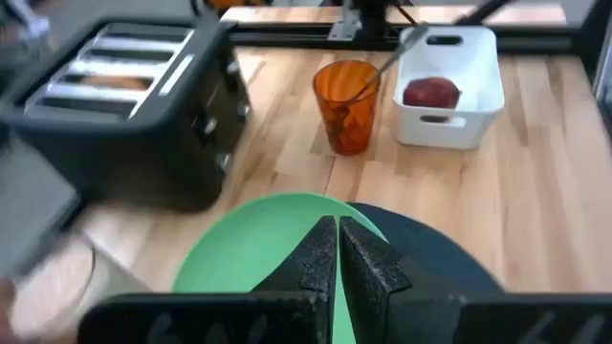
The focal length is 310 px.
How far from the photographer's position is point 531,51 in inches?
21.55

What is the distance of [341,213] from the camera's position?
1.223 ft

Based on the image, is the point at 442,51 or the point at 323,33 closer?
the point at 442,51

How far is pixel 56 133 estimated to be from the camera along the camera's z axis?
328 mm

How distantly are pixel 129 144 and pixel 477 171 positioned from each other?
0.43 metres

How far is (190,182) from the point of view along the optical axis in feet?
1.27

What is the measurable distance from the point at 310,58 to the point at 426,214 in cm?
40.5

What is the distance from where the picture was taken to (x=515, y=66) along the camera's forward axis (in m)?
0.54

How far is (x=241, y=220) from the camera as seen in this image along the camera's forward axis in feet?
1.28

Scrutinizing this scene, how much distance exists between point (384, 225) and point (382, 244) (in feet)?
1.05

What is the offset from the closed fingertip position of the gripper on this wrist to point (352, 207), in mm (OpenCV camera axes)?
(42, 20, 261)

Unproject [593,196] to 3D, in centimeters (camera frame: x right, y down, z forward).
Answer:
(35.0, 2.6, 37.7)

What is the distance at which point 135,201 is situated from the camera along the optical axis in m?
0.44

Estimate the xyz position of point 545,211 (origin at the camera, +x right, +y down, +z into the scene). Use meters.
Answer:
(0.288, 0.045, 0.373)

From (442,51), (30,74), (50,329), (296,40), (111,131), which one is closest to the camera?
(50,329)

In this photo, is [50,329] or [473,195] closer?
[50,329]

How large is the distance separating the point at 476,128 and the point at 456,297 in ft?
1.38

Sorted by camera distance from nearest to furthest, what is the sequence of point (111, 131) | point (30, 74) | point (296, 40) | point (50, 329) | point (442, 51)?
1. point (50, 329)
2. point (111, 131)
3. point (30, 74)
4. point (442, 51)
5. point (296, 40)

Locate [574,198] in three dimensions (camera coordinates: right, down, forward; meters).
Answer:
(0.328, 0.029, 0.378)

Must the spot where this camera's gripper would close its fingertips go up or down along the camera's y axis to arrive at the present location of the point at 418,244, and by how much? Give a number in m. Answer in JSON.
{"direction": "down", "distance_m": 0.064}

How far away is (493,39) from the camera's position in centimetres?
45.8

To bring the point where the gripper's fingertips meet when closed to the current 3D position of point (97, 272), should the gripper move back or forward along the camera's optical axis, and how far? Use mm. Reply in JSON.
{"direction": "forward", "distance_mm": 153}

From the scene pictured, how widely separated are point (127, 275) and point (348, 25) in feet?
1.97

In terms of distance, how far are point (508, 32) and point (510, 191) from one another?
357 millimetres

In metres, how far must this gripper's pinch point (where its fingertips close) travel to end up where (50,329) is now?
0.25

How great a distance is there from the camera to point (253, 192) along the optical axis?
45.3cm

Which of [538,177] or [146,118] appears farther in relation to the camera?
[538,177]
